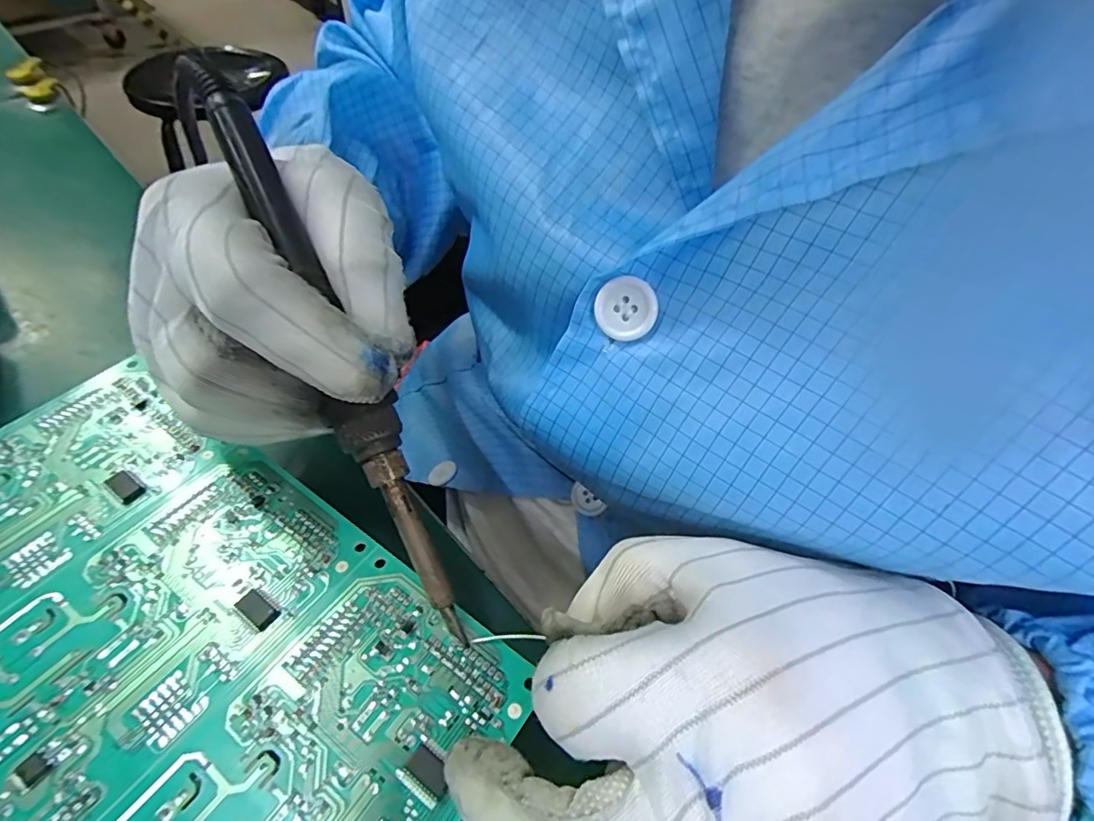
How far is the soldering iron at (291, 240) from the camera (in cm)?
17.3
